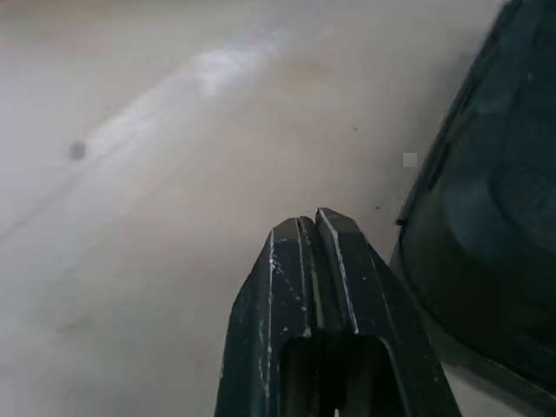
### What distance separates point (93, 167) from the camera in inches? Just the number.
6.1

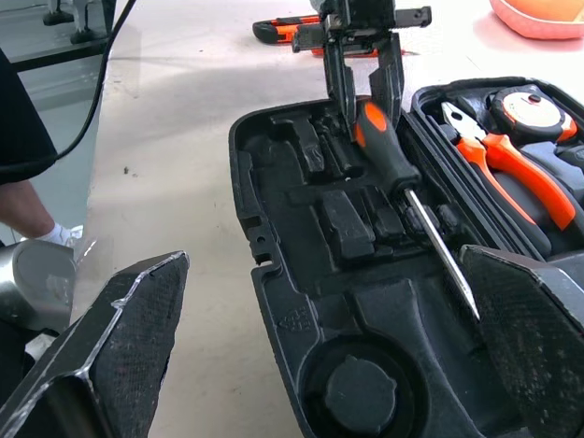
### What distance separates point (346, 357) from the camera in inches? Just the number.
6.9

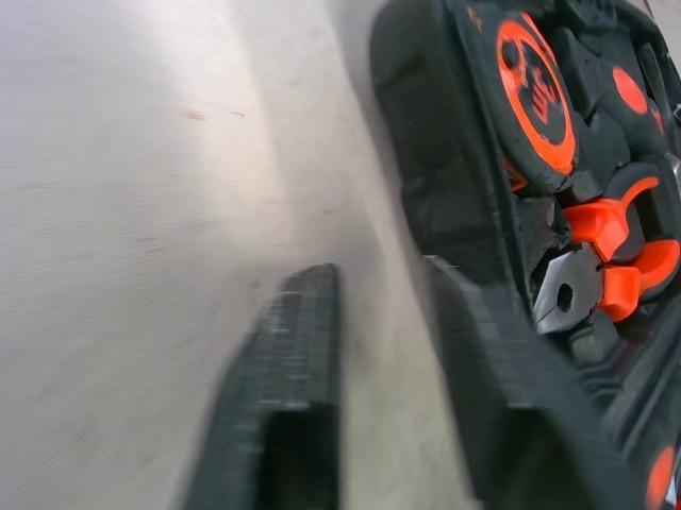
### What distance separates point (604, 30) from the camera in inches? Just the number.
7.0

